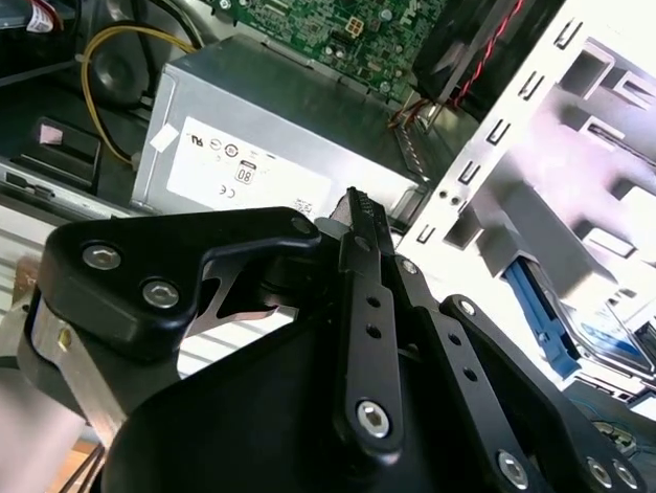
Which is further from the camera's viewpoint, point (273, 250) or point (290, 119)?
point (290, 119)

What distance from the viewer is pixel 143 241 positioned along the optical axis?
83 mm

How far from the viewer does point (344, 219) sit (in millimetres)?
144

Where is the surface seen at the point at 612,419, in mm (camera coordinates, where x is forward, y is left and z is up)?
(1797, -1248, -758)

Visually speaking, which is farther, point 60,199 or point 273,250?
point 60,199

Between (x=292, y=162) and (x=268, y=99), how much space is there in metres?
0.034

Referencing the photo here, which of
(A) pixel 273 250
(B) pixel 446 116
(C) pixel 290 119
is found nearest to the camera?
(A) pixel 273 250

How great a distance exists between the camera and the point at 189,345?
49.3cm

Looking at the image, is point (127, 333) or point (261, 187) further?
point (261, 187)

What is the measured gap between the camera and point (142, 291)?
73 mm

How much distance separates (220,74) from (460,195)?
133mm

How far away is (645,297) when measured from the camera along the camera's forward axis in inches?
17.34

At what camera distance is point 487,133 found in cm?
18.1

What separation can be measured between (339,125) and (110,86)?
219 mm

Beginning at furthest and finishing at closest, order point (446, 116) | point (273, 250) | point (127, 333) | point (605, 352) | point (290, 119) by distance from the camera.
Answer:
point (605, 352) → point (446, 116) → point (290, 119) → point (273, 250) → point (127, 333)

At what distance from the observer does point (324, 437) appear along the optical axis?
0.209 feet

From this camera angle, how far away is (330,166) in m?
0.207

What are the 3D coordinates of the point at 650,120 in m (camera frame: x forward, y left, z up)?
(0.331, -0.262, 0.102)

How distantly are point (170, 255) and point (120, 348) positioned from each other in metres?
0.020

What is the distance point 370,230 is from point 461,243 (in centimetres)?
25.4

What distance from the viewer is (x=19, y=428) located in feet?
1.260

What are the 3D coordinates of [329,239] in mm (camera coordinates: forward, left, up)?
(123, 0, 2)
